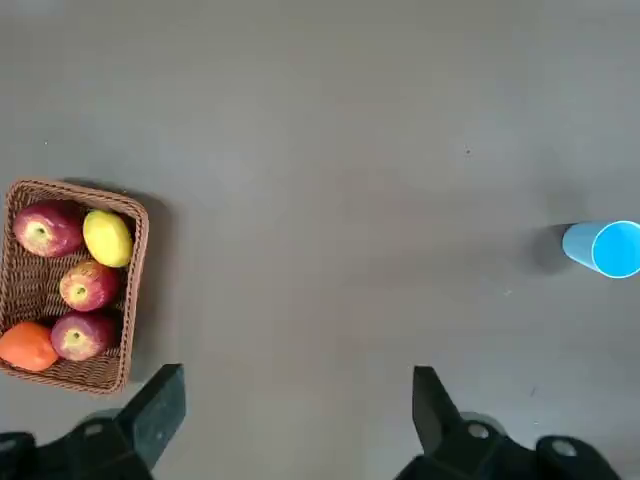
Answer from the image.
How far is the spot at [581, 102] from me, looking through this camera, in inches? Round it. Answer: It's roughly 22 inches from the lens.
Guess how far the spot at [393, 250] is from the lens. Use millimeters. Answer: Maybe 592 millimeters.
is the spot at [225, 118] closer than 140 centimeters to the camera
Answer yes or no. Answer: Yes
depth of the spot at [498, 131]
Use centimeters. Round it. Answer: The spot at [498, 131] sits about 56 centimeters away.
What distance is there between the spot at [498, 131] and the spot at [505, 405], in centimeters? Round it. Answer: The distance is about 44 centimeters.
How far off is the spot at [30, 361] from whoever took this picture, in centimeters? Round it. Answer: That's 54 centimeters.
